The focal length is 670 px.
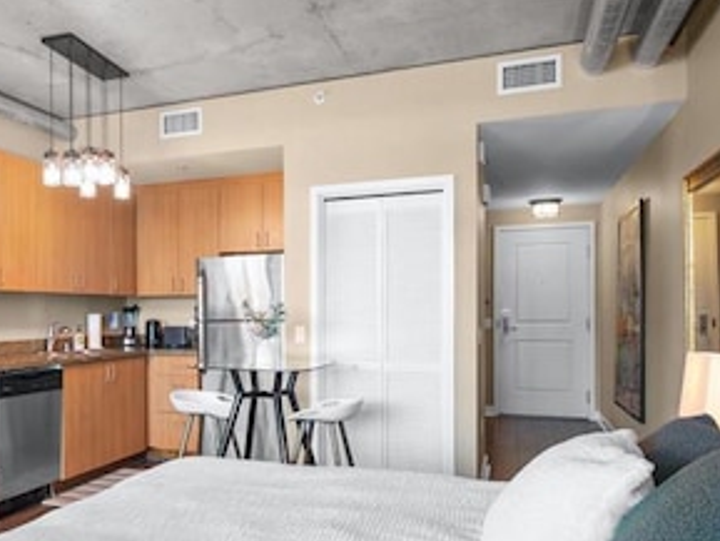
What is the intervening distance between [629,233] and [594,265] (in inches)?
87.9

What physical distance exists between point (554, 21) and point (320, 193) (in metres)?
1.68

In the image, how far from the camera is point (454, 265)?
4.44m

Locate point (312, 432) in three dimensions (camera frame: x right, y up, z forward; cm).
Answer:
(-35, -112, 455)

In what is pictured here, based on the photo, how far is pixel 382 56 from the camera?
4214 millimetres

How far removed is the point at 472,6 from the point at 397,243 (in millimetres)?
1537

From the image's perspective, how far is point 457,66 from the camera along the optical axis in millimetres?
4390

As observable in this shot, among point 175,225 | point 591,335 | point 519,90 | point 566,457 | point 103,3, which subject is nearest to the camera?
point 566,457

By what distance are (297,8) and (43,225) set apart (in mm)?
2345

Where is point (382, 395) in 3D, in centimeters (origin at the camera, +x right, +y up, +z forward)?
(12, -85, 457)

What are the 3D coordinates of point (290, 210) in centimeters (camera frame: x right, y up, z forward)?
(-52, 41, 467)

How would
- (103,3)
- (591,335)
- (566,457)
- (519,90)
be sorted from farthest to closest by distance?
(591,335) > (519,90) > (103,3) > (566,457)

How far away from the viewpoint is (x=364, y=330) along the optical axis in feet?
15.2

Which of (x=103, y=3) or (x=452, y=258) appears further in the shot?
(x=452, y=258)

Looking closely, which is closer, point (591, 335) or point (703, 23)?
point (703, 23)

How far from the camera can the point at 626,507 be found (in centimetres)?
134

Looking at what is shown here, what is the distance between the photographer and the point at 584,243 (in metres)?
7.82

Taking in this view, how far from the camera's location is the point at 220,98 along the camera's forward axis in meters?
4.74

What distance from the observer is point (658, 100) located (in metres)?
4.14

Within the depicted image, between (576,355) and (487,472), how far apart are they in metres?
3.29

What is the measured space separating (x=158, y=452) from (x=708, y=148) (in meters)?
4.20

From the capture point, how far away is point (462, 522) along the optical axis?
1.80 metres
